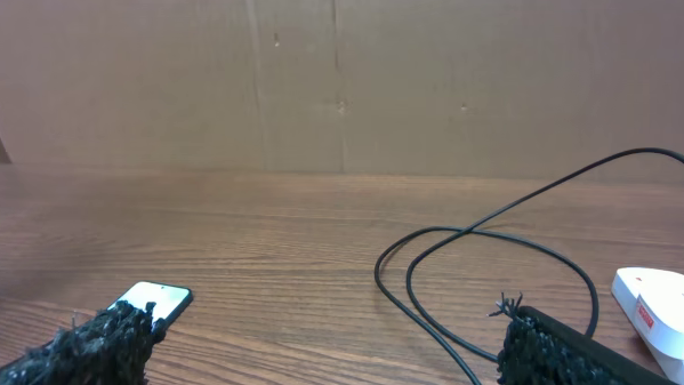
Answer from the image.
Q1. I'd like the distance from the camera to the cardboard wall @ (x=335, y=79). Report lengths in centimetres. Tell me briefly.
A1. Approximately 59.0 cm.

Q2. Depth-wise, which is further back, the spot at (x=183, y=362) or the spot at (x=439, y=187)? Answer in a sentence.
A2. My answer is the spot at (x=439, y=187).

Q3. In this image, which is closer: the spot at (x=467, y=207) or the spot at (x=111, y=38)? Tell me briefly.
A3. The spot at (x=467, y=207).

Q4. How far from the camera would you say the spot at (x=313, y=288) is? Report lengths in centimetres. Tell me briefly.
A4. Roughly 38.4 cm from the viewpoint.

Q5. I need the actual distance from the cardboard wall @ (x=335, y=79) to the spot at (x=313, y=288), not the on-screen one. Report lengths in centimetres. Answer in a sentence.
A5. They're about 34.8 cm apart.

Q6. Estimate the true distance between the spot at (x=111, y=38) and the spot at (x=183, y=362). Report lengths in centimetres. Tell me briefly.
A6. Best guess: 61.2 cm.

